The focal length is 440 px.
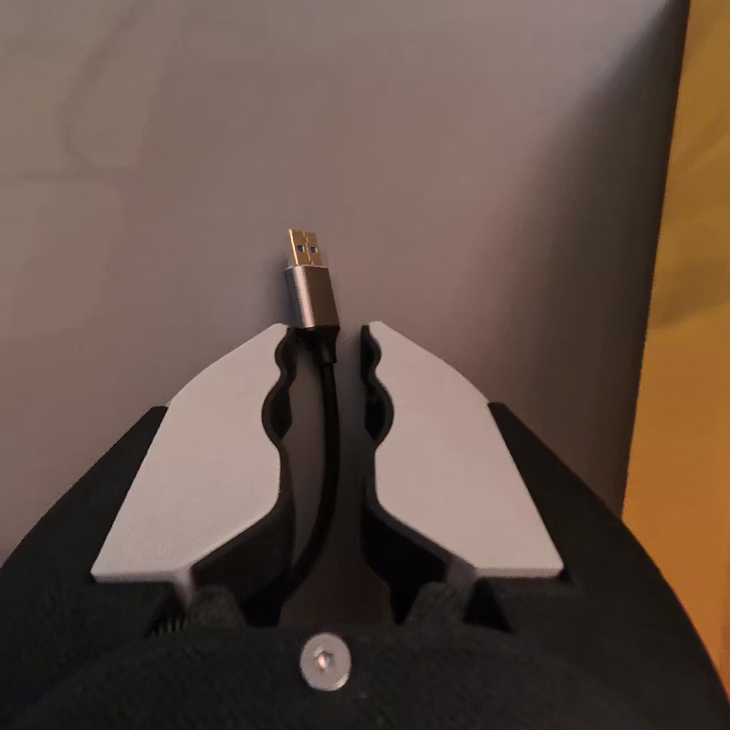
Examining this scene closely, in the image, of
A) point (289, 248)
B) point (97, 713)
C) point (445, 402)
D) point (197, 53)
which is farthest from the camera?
point (197, 53)

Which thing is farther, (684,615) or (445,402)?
(445,402)

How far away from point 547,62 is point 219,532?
181 mm

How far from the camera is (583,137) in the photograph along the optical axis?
0.152 meters

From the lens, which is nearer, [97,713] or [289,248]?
[97,713]

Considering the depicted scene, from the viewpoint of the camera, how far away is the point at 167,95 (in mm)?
164

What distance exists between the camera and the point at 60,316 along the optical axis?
15.5 cm

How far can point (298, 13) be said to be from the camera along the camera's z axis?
165 millimetres

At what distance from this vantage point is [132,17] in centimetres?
17.0

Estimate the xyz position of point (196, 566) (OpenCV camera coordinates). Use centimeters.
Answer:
(-2.5, 2.9, 6.3)

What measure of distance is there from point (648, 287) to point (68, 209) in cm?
20.7

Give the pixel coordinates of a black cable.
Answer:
(332,445)

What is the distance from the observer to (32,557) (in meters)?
0.062

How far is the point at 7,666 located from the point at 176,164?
0.160 m

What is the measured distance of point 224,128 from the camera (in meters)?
0.161

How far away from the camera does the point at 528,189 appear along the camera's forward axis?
15.1 centimetres

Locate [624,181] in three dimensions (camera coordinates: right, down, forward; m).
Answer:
(0.084, -0.061, 0.150)

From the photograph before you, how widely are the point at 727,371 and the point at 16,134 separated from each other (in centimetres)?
24.5

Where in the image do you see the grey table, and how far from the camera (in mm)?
[92,172], 162 mm
